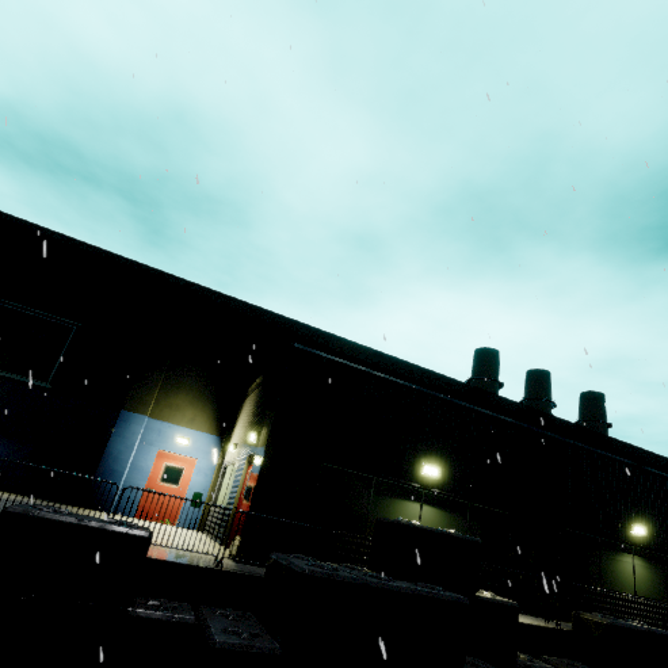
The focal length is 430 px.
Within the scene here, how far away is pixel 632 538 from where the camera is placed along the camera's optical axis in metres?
13.4

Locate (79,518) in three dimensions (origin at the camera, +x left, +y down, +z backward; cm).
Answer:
(367, 271, -620)

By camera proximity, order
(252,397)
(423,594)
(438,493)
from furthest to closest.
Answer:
(252,397), (438,493), (423,594)

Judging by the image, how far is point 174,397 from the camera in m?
17.2

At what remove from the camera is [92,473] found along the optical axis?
15623 millimetres

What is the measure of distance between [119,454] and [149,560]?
32.4 feet

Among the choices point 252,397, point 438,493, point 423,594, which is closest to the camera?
point 423,594

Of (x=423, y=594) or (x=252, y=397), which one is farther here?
(x=252, y=397)

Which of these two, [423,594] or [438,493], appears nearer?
[423,594]

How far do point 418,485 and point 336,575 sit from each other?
17.9 feet

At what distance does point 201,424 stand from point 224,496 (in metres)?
3.59

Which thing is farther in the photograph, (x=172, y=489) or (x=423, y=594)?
(x=172, y=489)

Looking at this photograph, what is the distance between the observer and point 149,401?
16661 millimetres

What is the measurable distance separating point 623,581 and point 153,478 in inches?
638

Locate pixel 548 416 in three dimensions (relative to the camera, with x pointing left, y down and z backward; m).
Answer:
(-11.83, 4.78, -23.49)

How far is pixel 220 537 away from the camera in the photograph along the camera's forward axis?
40.6 ft

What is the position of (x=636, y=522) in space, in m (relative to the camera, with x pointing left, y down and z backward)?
(-9.90, 6.29, -13.71)

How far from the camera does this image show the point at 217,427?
57.3 feet

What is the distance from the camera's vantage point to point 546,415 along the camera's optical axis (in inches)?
924

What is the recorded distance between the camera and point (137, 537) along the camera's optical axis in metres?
6.27

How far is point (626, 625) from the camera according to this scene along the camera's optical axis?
9065 mm

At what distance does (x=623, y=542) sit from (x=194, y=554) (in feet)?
43.1

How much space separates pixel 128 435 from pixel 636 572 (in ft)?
58.5
